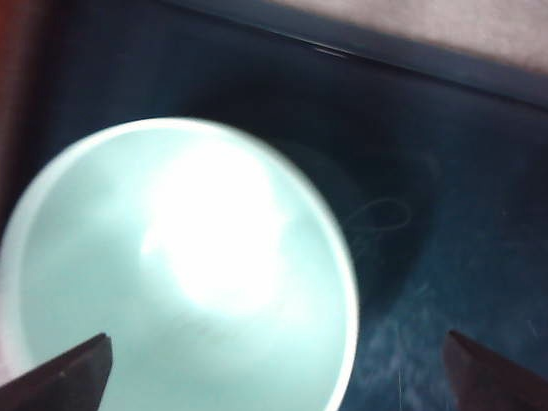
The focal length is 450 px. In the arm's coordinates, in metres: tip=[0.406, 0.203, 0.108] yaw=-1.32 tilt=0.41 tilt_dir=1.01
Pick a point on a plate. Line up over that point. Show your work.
Plate: at (189, 320)
Where the gripper would land: (320, 302)
Error right in the image ≈ -0.061 m
Error up in the image ≈ -0.014 m
Image right, in the arm's axes = (cos(yaw), sin(yaw)) = (cos(-1.32), sin(-1.32)) = (0.248, -0.969)
Image up, in the arm's axes = (-sin(yaw), cos(yaw)) = (0.969, 0.248)
Move = error right · image right + error up · image up = -0.061 · (0.248, -0.969) + (-0.014) · (0.969, 0.248) = (-0.029, 0.056) m
Target = tip + move = (0.406, 0.203) + (-0.029, 0.056) = (0.377, 0.259) m
Distance to move = √((-0.029)² + 0.056²) = 0.063 m
Lined up to begin with (within 0.02 m)? 0.063 ≥ 0.02, so no
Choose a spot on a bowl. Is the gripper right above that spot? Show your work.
Bowl: at (150, 301)
Where the gripper would land: (320, 302)
Error right in the image ≈ -0.078 m
Error up in the image ≈ -0.006 m
Image right, in the arm's axes = (cos(yaw), sin(yaw)) = (cos(-1.32), sin(-1.32)) = (0.248, -0.969)
Image up, in the arm's axes = (-sin(yaw), cos(yaw)) = (0.969, 0.248)
Move = error right · image right + error up · image up = -0.078 · (0.248, -0.969) + (-0.006) · (0.969, 0.248) = (-0.025, 0.074) m
Target = tip + move = (0.406, 0.203) + (-0.025, 0.074) = (0.381, 0.277) m
Distance to move = √((-0.025)² + 0.074²) = 0.078 m
Lined up (within 0.02 m)? 0.078 ≥ 0.02, so no
